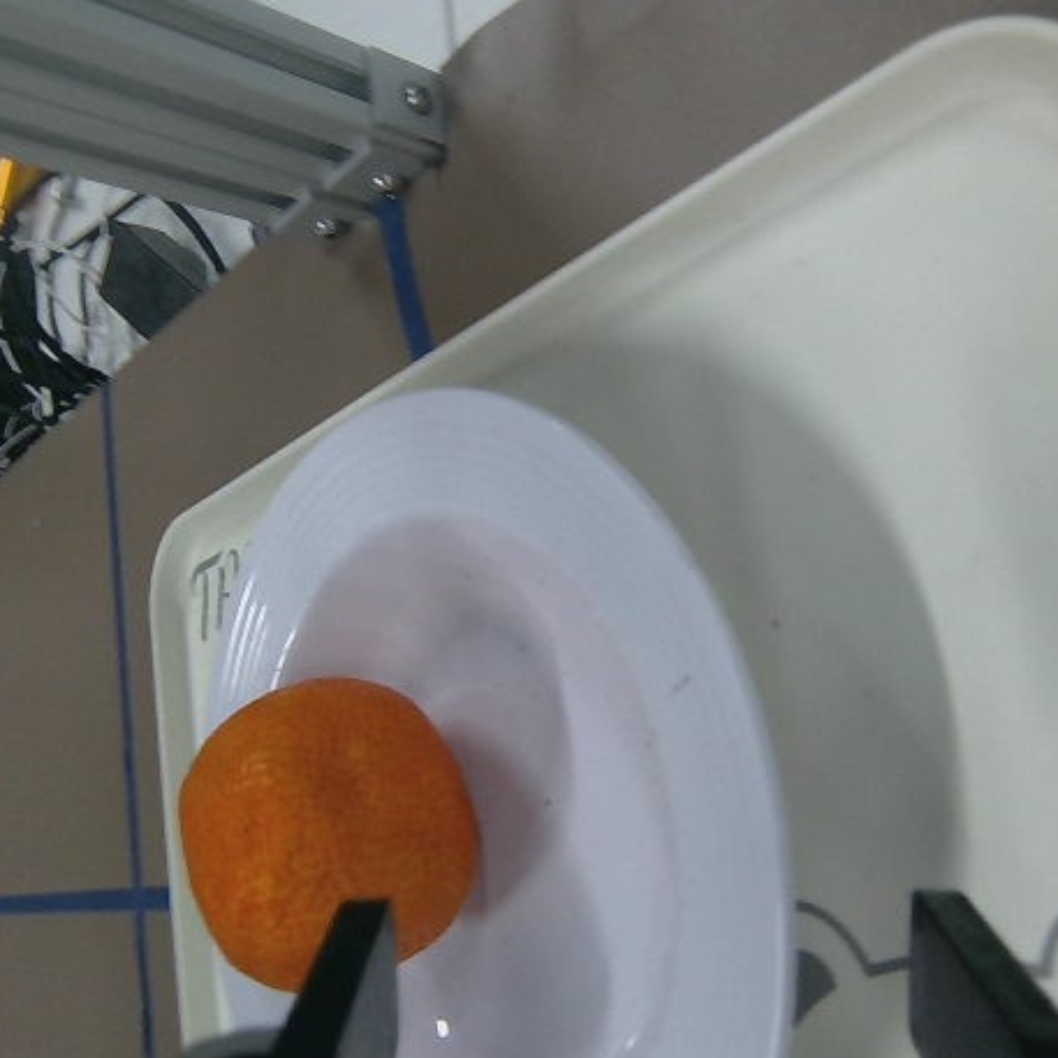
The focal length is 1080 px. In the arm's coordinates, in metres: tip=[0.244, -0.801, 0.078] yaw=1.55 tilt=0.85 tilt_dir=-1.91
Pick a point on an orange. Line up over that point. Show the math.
Orange: at (322, 795)
Going straight down, the gripper lands at: (904, 874)
Error right in the picture ~ -0.110 m
Error up in the picture ~ 0.014 m
Picture right, in the arm's axes = (cos(yaw), sin(yaw)) = (cos(1.55), sin(1.55)) = (0.021, 1.000)
Picture up, in the arm's axes = (-sin(yaw), cos(yaw)) = (-1.000, 0.021)
Move = error right * picture right + error up * picture up = -0.110 * (0.021, 1.000) + 0.014 * (-1.000, 0.021) = (-0.016, -0.110) m
Goal = tip + move = (0.244, -0.801) + (-0.016, -0.110) = (0.228, -0.911) m
Distance to move = sqrt((-0.016)**2 + (-0.110)**2) = 0.111 m
Lined up to begin with (within 0.02 m)? 0.111 >= 0.02, so no
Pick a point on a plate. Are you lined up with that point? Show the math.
Plate: at (457, 552)
Going straight down, the gripper lands at: (904, 874)
Error right in the picture ~ -0.108 m
Error up in the picture ~ 0.072 m
Picture right, in the arm's axes = (cos(yaw), sin(yaw)) = (cos(1.55), sin(1.55)) = (0.021, 1.000)
Picture up, in the arm's axes = (-sin(yaw), cos(yaw)) = (-1.000, 0.021)
Move = error right * picture right + error up * picture up = -0.108 * (0.021, 1.000) + 0.072 * (-1.000, 0.021) = (-0.074, -0.106) m
Goal = tip + move = (0.244, -0.801) + (-0.074, -0.106) = (0.170, -0.907) m
Distance to move = sqrt((-0.074)**2 + (-0.106)**2) = 0.129 m
Lined up (within 0.02 m)? 0.129 >= 0.02, so no
